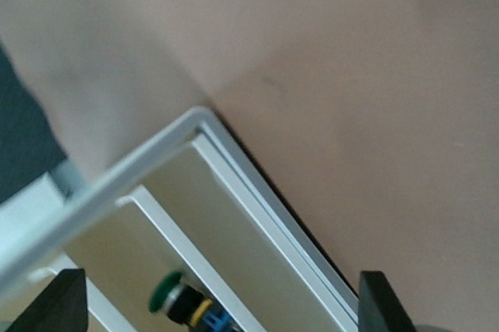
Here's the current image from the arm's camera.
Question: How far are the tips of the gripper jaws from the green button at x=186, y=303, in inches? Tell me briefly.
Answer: Measured from the fingertips, the green button at x=186, y=303 is 8.1 inches away.

